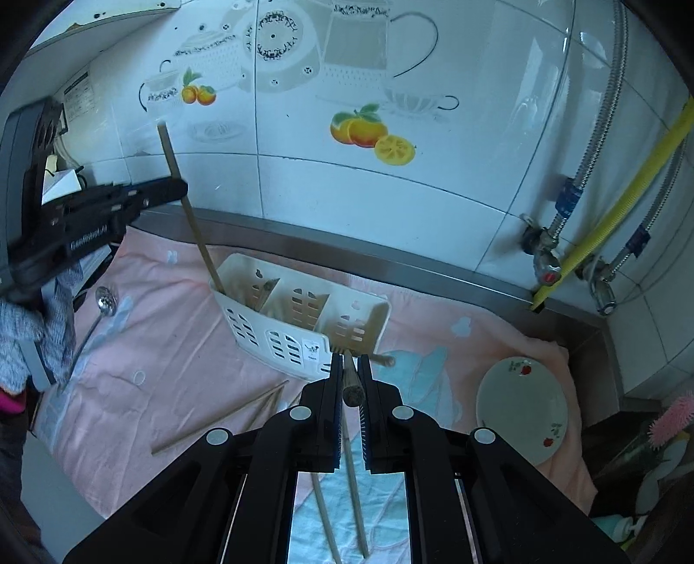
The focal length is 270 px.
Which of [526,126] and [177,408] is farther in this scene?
[177,408]

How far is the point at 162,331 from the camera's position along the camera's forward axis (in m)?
0.36

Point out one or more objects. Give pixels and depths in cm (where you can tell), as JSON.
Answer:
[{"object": "white slotted utensil holder", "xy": [303, 313], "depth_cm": 31.6}, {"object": "small plate", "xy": [520, 408], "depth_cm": 33.0}, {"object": "yellow hose", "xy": [620, 209]}, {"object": "metal slotted spoon", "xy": [102, 304]}, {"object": "pink towel", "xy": [152, 347], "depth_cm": 34.4}]

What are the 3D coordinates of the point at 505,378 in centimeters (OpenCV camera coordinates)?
(25.6, 13.3, 35.8)

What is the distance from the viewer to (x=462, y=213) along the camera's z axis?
0.30 meters

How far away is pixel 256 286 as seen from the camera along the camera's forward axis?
0.32 m

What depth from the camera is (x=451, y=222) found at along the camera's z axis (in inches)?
12.35

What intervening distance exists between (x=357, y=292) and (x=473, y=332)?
0.23 m

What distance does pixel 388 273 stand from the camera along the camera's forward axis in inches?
14.71

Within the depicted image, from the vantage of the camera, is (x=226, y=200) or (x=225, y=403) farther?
(x=226, y=200)

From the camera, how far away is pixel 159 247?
44.4 centimetres

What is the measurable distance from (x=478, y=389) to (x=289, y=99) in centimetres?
46.9

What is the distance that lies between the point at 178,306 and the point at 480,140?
1.648 ft

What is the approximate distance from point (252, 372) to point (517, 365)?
1.361 ft

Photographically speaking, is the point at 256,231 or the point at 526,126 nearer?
the point at 526,126

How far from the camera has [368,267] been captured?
37.6 centimetres

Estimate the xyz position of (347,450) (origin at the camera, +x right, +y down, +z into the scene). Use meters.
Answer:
(0.001, 0.195, 0.294)

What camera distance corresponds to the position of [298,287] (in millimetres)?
300
